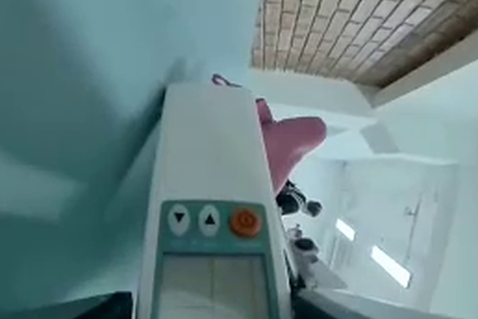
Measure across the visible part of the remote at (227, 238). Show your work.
Physical span ≈ 5.0 cm
Edge pixels: (145, 238), (284, 238)
Apparent span = 284 − 145 = 139 px
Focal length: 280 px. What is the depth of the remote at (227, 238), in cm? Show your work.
Depth = focal length × physical span ÷ apparent span = 280 × 5.0 ÷ 139 = 10.1 cm
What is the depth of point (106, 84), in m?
0.12
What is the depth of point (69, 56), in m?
0.09
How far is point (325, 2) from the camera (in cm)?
77.9
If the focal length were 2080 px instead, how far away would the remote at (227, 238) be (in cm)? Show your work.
Depth = focal length × physical span ÷ apparent span = 2080 × 5.0 ÷ 139 = 74.8 cm
